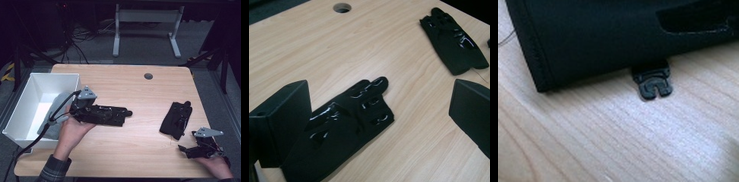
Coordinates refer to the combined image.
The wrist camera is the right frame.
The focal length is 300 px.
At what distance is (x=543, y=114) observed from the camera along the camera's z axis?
102 mm

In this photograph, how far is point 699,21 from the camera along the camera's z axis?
110mm

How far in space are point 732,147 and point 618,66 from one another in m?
0.046

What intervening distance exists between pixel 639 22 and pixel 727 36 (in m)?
0.030

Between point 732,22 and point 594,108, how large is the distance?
56 millimetres

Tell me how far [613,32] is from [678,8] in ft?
0.095

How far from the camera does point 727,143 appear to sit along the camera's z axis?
0.346 feet

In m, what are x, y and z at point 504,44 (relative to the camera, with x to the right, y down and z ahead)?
(-0.045, -0.018, 0.114)

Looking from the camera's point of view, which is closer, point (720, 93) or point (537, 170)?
point (537, 170)

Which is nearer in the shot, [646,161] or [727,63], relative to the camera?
[646,161]

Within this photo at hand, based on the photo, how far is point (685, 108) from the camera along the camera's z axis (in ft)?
0.360

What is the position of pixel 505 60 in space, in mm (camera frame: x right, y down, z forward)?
(-43, -11, 110)

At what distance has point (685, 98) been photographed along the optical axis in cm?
11.2

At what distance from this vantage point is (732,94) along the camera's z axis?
0.376 feet

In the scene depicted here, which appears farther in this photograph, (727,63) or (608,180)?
(727,63)

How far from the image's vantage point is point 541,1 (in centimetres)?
10.5

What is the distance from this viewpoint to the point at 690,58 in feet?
0.393
